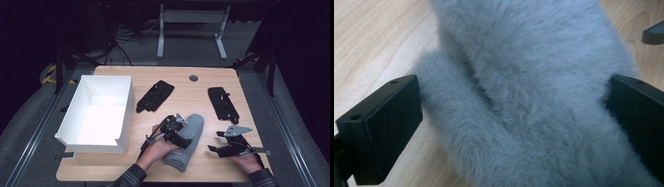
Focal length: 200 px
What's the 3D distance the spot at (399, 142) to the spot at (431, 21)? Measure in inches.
~3.9 inches
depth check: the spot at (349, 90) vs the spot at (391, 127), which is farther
the spot at (349, 90)
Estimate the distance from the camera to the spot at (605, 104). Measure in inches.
~3.6 inches
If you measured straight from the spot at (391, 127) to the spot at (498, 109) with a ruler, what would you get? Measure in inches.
~1.8 inches
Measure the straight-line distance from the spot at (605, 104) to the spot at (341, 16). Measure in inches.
~6.9 inches
